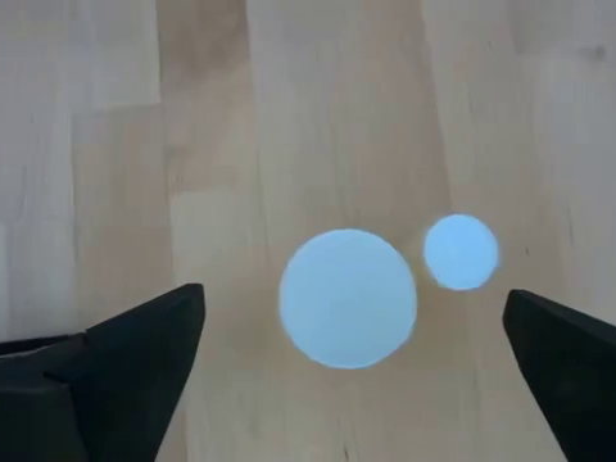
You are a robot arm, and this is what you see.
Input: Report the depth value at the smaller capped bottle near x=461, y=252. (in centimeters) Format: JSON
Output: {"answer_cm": 14.2}
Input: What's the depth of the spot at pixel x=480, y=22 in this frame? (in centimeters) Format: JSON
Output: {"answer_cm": 21.8}
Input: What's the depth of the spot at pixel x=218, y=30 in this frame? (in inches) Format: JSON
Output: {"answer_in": 8.6}
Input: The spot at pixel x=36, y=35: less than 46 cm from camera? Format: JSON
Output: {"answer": true}
